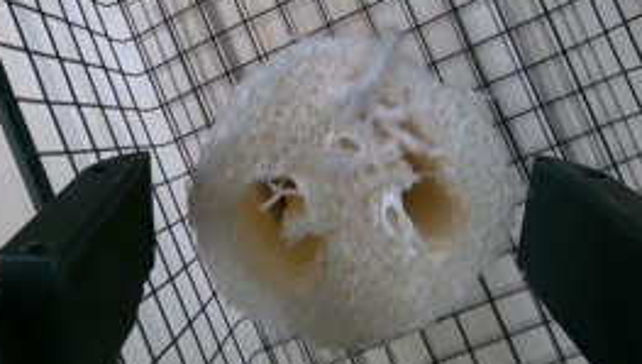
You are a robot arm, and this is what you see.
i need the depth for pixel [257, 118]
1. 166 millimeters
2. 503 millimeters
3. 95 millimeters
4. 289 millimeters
3
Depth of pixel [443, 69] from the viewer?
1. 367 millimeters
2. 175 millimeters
2
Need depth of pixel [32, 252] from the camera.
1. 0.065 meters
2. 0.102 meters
1
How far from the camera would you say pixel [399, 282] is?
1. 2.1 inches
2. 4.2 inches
2
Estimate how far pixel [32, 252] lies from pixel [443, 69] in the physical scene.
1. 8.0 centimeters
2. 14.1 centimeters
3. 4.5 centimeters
2
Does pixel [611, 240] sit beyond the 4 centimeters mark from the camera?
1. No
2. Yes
2
